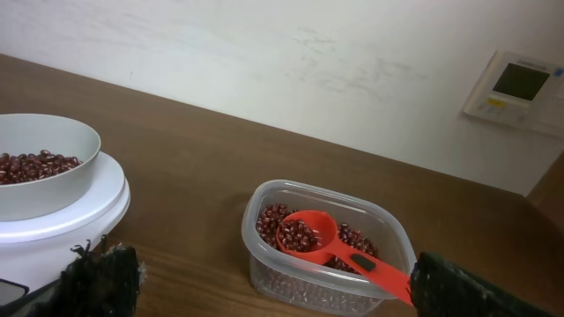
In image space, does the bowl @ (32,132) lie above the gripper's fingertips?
Yes.
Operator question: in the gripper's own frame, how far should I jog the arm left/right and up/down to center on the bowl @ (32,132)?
25.5 cm left, 2.6 cm down.
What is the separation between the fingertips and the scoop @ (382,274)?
About 15.9 cm.
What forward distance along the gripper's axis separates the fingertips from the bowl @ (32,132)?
About 20.1 cm.
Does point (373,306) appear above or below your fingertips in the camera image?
Below.
